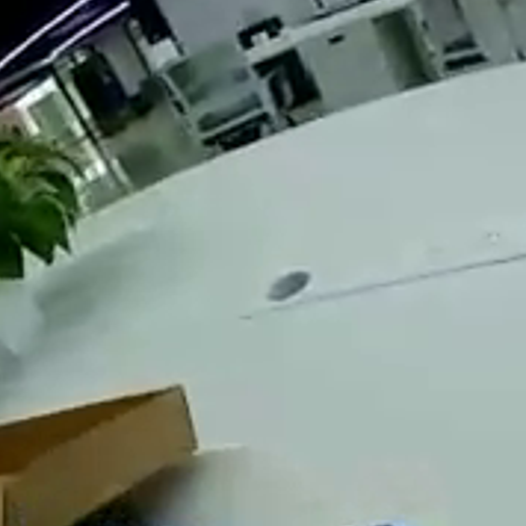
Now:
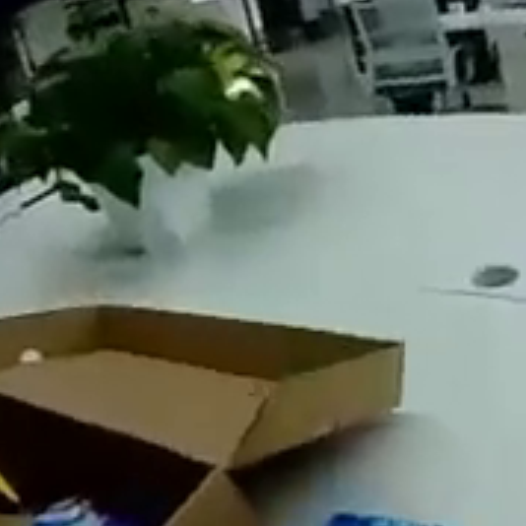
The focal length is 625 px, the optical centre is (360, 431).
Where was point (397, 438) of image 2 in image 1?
[209, 477]
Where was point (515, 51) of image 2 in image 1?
[323, 62]
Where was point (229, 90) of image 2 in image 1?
[24, 194]
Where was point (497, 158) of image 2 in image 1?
[291, 170]
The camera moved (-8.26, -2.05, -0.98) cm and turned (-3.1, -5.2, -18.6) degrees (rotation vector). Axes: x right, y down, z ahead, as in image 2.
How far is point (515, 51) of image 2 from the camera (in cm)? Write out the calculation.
Same point in image 1: (323, 62)
Lens distortion: too large to triangulate
Estimated depth ≈ 261.2 cm
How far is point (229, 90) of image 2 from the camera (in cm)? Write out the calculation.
Same point in image 1: (24, 194)
Lens distortion: too large to triangulate
Estimated depth ≈ 62.5 cm
